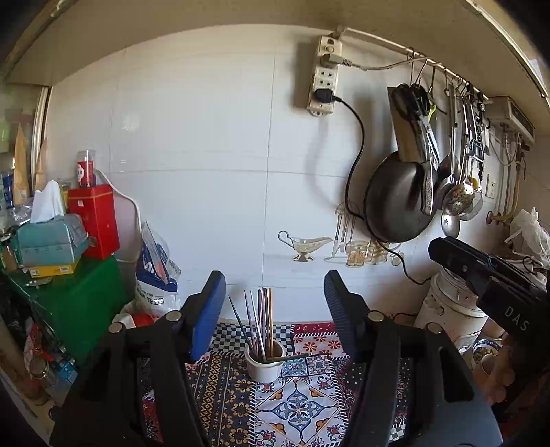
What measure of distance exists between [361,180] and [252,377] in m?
0.544

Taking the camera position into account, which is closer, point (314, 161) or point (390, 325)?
point (390, 325)

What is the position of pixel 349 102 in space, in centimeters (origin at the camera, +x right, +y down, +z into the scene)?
(17.1, -27.4, 41.4)

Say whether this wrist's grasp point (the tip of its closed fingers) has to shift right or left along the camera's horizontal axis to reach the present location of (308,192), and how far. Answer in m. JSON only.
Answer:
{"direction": "right", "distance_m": 0.075}

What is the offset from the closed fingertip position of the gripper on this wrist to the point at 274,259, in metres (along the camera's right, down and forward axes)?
(-0.003, 0.060, 0.388)

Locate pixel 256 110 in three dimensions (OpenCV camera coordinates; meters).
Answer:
(-0.041, -0.242, 0.419)

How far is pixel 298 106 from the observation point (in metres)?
0.417

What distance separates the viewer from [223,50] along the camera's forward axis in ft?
1.208

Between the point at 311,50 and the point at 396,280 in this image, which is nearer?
the point at 311,50

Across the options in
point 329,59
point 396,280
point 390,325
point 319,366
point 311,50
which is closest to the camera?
point 390,325

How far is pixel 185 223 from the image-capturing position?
1.593 feet

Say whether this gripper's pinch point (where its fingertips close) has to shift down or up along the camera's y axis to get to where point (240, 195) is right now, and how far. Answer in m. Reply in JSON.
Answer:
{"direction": "up", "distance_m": 0.094}

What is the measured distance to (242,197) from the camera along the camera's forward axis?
47.3 centimetres

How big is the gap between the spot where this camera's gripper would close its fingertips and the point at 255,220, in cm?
36.4

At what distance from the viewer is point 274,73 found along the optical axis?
392 millimetres

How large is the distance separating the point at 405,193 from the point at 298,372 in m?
0.501

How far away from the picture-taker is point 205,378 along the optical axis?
0.392 metres

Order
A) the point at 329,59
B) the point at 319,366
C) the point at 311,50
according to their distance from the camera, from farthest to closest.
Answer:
the point at 319,366
the point at 311,50
the point at 329,59

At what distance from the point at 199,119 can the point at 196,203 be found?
197mm

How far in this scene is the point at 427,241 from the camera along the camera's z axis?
1.719 feet

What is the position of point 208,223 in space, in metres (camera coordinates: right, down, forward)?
(-0.159, 0.006, 0.488)

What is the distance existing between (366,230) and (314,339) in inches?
14.00

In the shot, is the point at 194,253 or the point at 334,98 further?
the point at 194,253

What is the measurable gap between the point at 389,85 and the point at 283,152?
33.8 centimetres

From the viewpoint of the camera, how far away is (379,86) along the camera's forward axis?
0.398 metres

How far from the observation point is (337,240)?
51.0 centimetres

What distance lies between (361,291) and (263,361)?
340 millimetres
